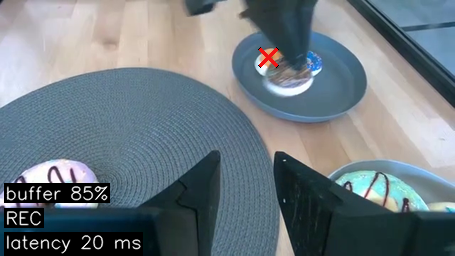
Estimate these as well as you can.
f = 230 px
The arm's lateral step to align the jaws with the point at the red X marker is 1.8 inches to the right.
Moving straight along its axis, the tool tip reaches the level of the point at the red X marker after 10.0 inches.
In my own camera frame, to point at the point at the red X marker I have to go up.
